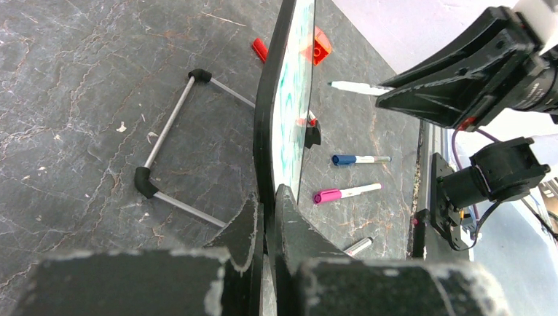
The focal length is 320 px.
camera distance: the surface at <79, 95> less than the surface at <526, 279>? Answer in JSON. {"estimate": true}
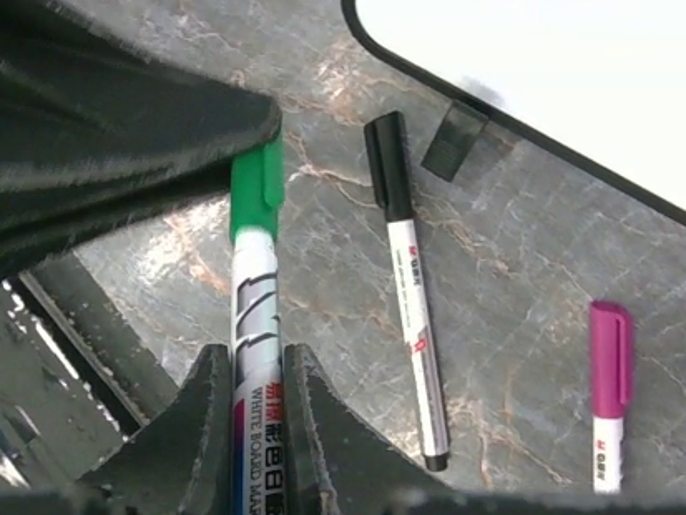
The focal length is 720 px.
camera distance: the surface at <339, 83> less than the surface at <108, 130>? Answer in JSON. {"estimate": false}
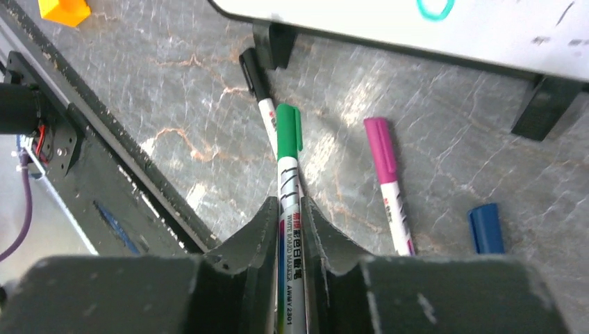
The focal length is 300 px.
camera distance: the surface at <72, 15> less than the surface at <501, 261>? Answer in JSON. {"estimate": false}
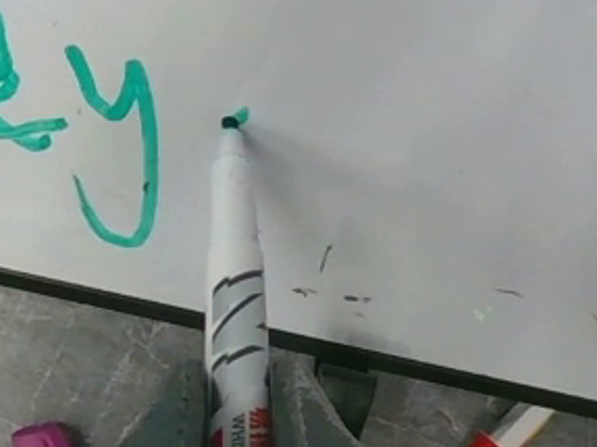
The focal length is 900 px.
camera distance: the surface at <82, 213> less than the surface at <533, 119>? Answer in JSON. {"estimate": false}
